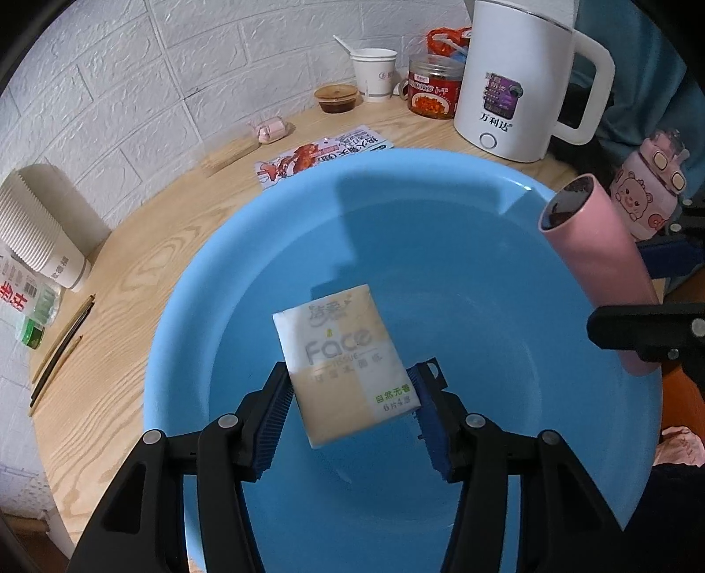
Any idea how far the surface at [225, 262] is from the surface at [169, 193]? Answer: approximately 10.8 inches
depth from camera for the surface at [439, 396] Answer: approximately 3.3 inches
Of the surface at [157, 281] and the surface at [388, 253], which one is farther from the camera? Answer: the surface at [157, 281]
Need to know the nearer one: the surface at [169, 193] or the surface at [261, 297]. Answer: the surface at [261, 297]
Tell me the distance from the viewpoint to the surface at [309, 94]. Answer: approximately 12.6 inches
